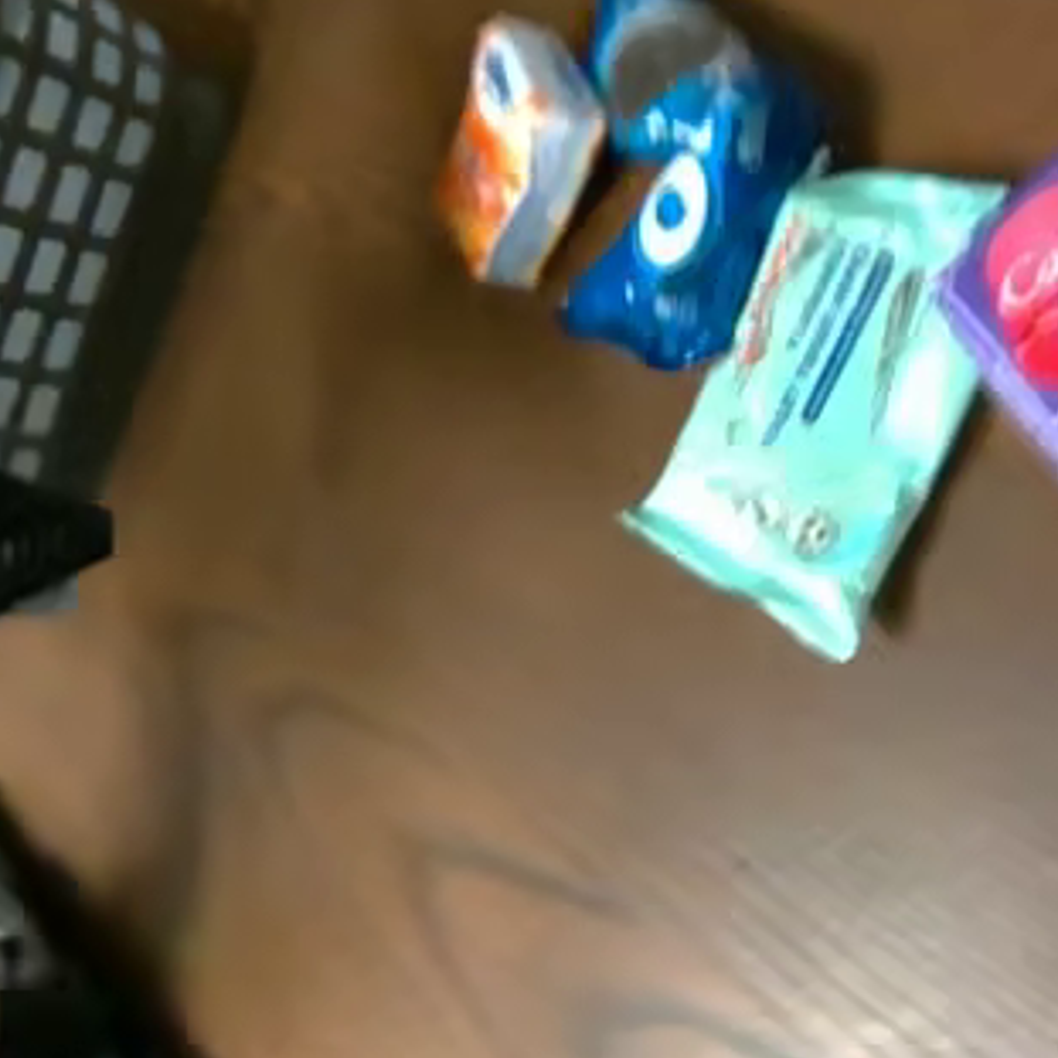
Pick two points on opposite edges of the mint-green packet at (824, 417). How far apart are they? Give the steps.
Actual size ≈ 12.2 cm
Opposite edges: (735, 594), (946, 178)
Apparent size = √((946 - 735)² + (594 - 178)²) = 466 px
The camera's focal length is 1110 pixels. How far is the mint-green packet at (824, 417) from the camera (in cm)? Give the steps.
Distance from the camera = focal length · actual size / apparent size = 1110 · 12.2 / 466 = 29.1 cm
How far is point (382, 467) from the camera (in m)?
0.458
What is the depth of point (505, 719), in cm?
39.7
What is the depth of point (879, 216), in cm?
29.1
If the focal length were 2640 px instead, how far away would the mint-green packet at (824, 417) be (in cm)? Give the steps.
Distance from the camera = focal length · actual size / apparent size = 2640 · 12.2 / 466 = 69.1 cm
